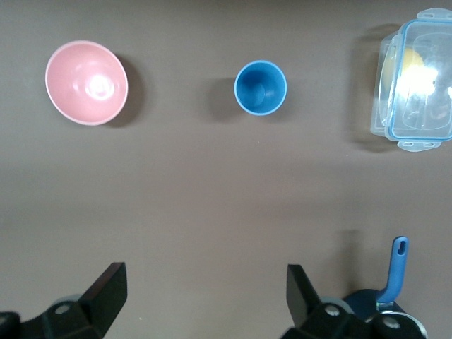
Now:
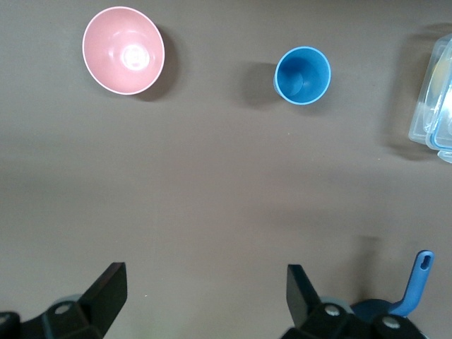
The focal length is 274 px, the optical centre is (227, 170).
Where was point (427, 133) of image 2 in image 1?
[385, 126]
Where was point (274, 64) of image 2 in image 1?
[233, 79]
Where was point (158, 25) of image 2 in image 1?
[119, 54]
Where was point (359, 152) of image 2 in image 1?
[328, 151]
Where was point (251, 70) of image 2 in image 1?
[214, 87]
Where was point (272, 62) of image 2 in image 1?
[232, 77]
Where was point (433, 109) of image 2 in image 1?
[386, 104]
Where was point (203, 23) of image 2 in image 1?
[162, 48]
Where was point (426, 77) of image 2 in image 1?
[377, 74]
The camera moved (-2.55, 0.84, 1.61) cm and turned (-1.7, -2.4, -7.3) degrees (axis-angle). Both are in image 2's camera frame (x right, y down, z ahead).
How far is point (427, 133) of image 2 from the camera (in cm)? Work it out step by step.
Match in image 1: (385, 126)
Lens distortion: small
Corrected for the turn = (385, 126) rotated by (1.7, 2.4, 7.3) degrees = (406, 138)
Shift in x = 406 - 427 = -21 px
Pixels from centre = 406 - 227 = 179 px
Depth = (focal length * move right - pixels from centre * move ahead) / shift = (274 * (-2.55) - 179 * 1.61) / (-21) = (-698.7 - 288.19) / (-21) = -986.89 / (-21) = 47.0 cm
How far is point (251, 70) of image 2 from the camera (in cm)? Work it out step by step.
Match in image 1: (214, 87)
Lens distortion: small
Corrected for the turn = (214, 87) rotated by (1.7, 2.4, 7.3) degrees = (237, 78)
Shift in x = 237 - 251 = -14 px
Pixels from centre = 237 - 227 = 10 px
Depth = (focal length * move right - pixels from centre * move ahead) / shift = (274 * (-2.55) - 10 * 1.61) / (-14) = (-698.7 - 16.1) / (-14) = -714.8 / (-14) = 51.1 cm
